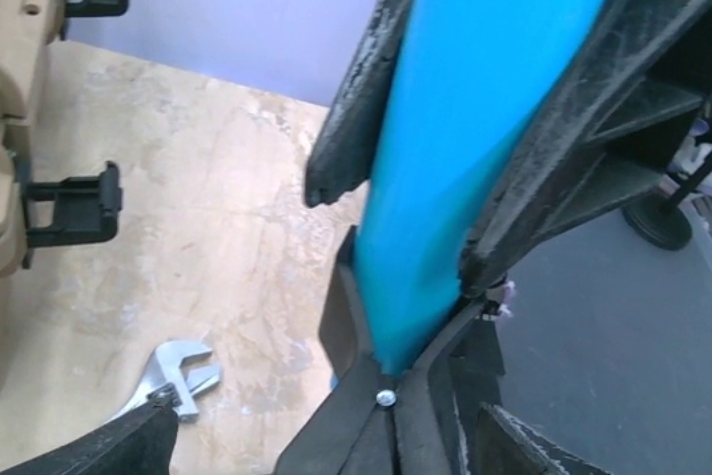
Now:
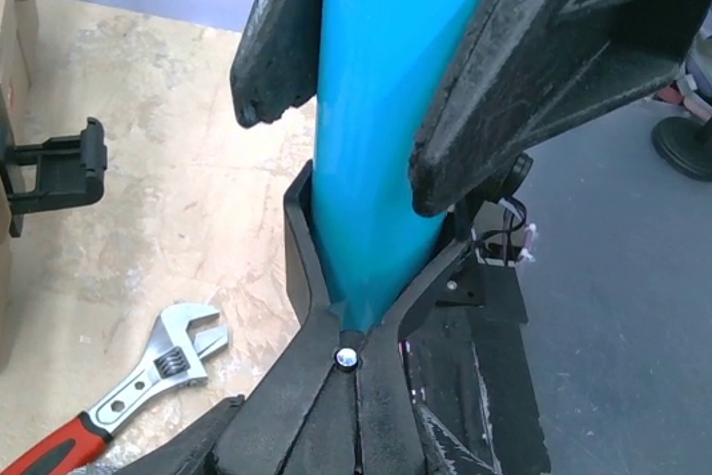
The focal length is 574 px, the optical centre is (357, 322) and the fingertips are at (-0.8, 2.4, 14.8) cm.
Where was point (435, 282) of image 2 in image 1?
[456, 336]
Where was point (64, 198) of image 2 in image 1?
[79, 235]
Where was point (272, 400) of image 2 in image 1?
[324, 431]
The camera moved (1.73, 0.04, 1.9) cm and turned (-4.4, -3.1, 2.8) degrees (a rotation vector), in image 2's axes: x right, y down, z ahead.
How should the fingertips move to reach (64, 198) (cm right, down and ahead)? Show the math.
Match in image 1: (79, 235)
Lens distortion: small
With the camera's turn undone = (79, 235) rotated by (4.4, 3.1, -2.8) degrees = (108, 205)
Disparity in x = 108 - 64 = 44 px
Pixels from centre = 108 - 357 = -249 px
Depth = (focal length * move right - pixels from centre * move ahead) / disparity = (574 * 1.73 - (-249) * 1.9) / 44 = (993.02 - (-473.1)) / 44 = 1466.12 / 44 = 33.3 cm
Right of the camera: about -17.1 cm
Down from the camera: about -7.3 cm
Offset = (right, down, depth) - fingertips = (-17.1, -7.3, 33.3) - (-0.8, 2.4, 14.8) = (-16.3, -9.7, 18.5) cm
Would the fingertips close on that exact spot? no
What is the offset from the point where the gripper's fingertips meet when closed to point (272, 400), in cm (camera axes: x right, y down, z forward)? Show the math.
Match in image 1: (324, 431)
Lens distortion: small
With the camera's turn undone = (324, 431) rotated by (4.4, 3.1, -2.8) degrees = (360, 386)
Disparity in x = 360 - 272 = 88 px
Pixels from centre = 360 - 357 = 3 px
Depth = (focal length * move right - pixels from centre * move ahead) / disparity = (574 * 1.73 - 3 * 1.9) / 88 = (993.02 - 5.7) / 88 = 987.32 / 88 = 11.2 cm
Right of the camera = (x - centre x) * depth / focal length = (272 - 357) * 11.2 / 574 = -1.7 cm
Down from the camera = (y - centre y) * depth / focal length = (400 - 322) * 11.2 / 574 = 1.5 cm
Offset = (right, down, depth) - fingertips = (-1.7, 1.5, 11.2) - (-0.8, 2.4, 14.8) = (-0.9, -0.9, -3.6) cm
Would the fingertips close on that exact spot? no
